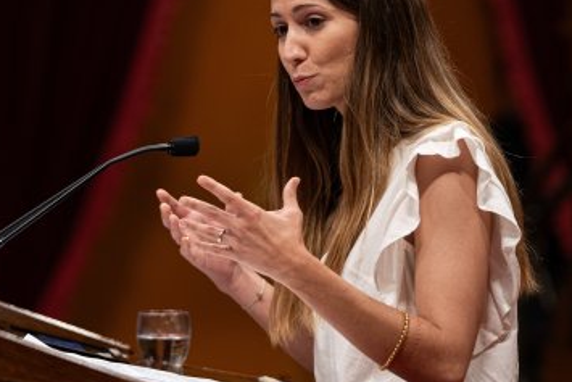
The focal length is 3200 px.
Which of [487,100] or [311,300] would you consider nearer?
[311,300]

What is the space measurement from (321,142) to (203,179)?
3.37ft

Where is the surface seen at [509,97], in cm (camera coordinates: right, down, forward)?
(100, -42, 1429)

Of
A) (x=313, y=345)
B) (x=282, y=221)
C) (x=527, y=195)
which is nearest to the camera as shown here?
(x=282, y=221)

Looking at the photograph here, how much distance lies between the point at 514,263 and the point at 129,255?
359 inches

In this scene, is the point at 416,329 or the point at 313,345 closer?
the point at 416,329

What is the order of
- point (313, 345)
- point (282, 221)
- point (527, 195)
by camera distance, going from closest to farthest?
point (282, 221) → point (313, 345) → point (527, 195)

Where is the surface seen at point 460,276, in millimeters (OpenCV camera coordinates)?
(235, 115, 4334)

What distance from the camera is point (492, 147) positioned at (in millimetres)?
4625

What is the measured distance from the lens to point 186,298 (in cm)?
1365

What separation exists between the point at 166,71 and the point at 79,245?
967mm

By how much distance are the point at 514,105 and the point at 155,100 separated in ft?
5.39

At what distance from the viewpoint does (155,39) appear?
13415mm

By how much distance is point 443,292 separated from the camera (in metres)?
4.31

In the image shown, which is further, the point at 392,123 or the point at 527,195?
the point at 527,195

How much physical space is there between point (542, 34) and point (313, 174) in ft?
29.2

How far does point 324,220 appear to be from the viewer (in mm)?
5075

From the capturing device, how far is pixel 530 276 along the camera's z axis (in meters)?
4.85

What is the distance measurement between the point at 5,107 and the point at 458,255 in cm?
878

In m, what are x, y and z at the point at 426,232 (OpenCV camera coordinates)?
(0.19, 0.06, 4.42)

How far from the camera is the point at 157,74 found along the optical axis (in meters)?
13.7

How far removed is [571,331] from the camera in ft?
36.8

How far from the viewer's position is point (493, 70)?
14292 mm
